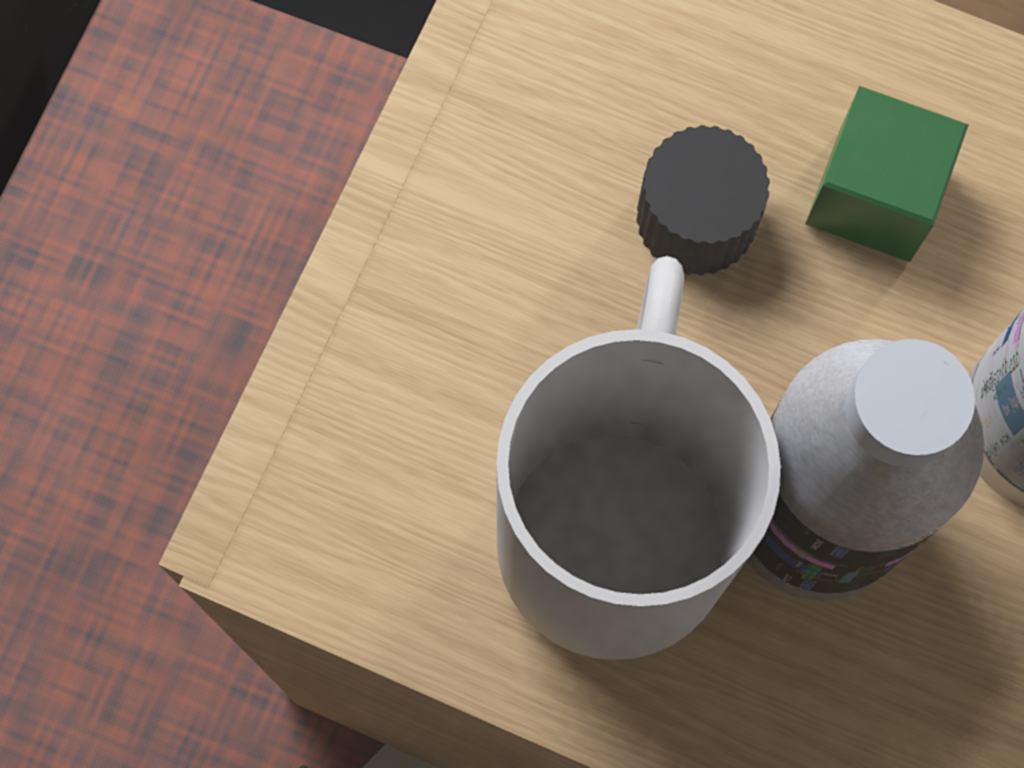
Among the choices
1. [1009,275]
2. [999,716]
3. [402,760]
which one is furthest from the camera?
[402,760]

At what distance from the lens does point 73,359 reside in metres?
0.99

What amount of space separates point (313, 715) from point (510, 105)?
1.355ft

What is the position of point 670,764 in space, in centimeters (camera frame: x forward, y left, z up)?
(57.5, -4.9, -11.9)

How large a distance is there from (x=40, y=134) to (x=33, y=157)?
0.01 metres

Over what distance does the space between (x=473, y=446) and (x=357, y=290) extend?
0.07 m

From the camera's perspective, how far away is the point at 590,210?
625 millimetres

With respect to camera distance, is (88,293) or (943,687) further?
(88,293)

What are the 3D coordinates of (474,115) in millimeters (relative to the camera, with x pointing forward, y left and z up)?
(634, 13, 93)

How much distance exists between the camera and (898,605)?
58.9 cm

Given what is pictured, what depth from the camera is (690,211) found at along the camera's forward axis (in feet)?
1.94

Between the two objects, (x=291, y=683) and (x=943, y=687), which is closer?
(x=943, y=687)

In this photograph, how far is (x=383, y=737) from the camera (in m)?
0.89

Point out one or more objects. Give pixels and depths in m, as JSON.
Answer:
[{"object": "bottle", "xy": [867, 464], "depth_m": 0.475}, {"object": "cube", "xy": [887, 174], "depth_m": 0.589}]

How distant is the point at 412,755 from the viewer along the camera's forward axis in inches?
36.44

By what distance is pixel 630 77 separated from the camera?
638mm

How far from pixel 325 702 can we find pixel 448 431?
0.26m

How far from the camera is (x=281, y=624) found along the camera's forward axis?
586mm
